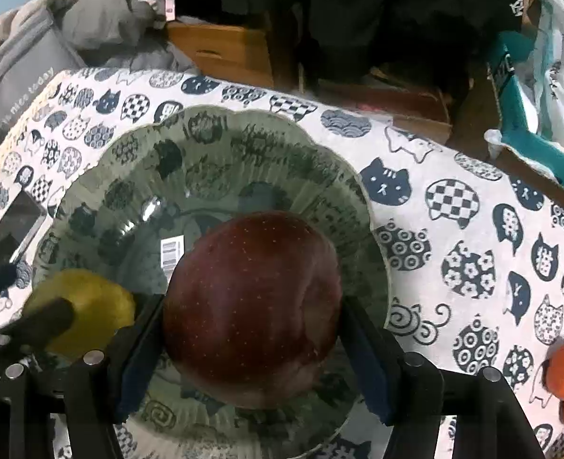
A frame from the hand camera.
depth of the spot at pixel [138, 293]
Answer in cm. 19.6 centimeters
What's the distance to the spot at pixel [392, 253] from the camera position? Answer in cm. 17.7 centimeters
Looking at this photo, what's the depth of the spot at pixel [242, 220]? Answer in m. 0.104 meters
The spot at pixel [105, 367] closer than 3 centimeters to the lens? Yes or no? no
